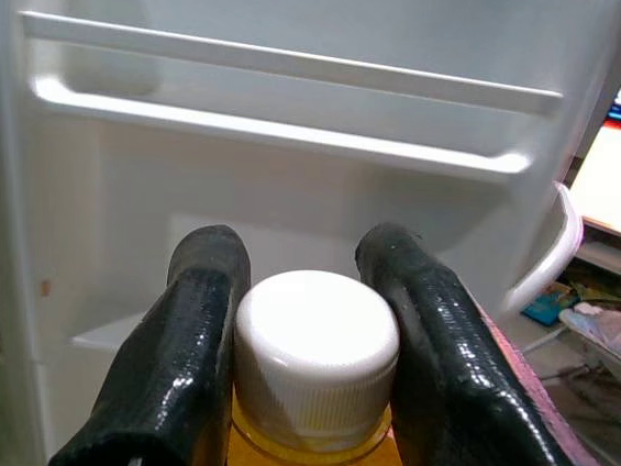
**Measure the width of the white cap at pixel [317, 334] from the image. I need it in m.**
0.024m.

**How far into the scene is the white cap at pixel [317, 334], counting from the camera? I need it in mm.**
68mm.

